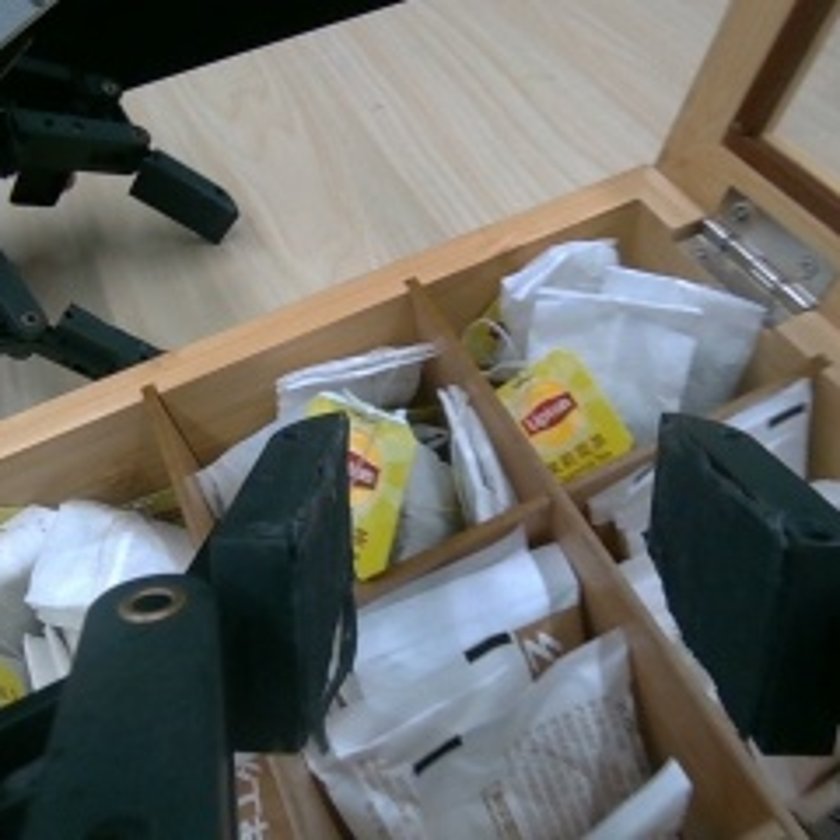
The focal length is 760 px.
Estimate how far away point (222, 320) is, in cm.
29.5
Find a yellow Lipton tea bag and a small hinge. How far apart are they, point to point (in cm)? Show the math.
Yellow Lipton tea bag: pixel (565, 411), depth ≈ 18.4 cm
Small hinge: pixel (761, 260), depth ≈ 18.9 cm
Offset across the image ≈ 6.3 cm
Depth offset = 18.9 − 18.4 = 0.5 cm
Distance = √(offset across the image² + depth offset²) = √(6.3² + 0.5²) = 6.3 cm
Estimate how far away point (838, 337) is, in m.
0.174
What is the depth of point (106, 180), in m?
0.353
